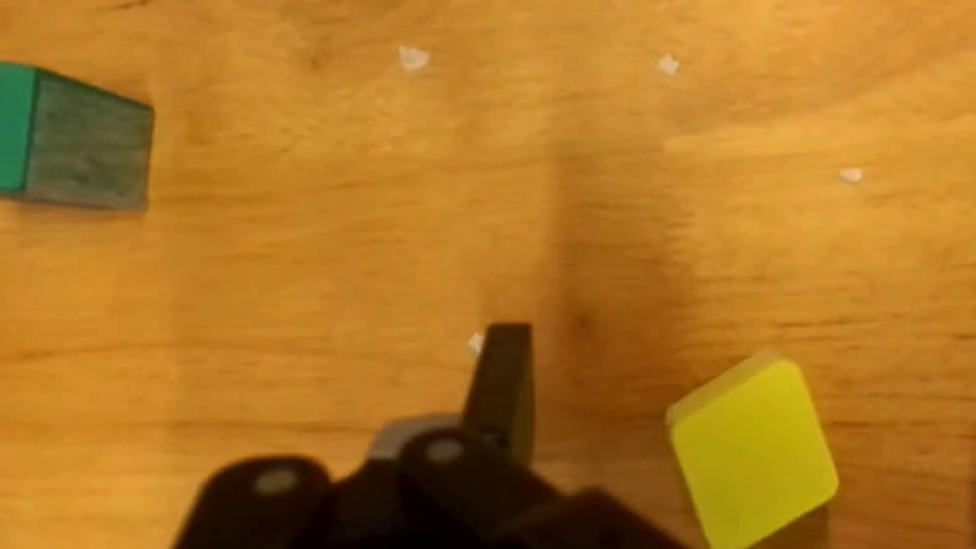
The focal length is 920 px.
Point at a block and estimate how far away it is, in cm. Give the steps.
Pixel: (756, 458)
Edges: (684, 477), (820, 426)
Span in the image = sqrt((820 - 684)^2 + (477 - 426)^2) = 145 px
Actual span ≈ 3.0 cm
Depth = focal length * actual span / span in the image = 920 * 3.0 / 145 = 19.0 cm
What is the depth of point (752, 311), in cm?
21.7
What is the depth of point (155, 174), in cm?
23.2
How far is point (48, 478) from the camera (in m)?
0.233
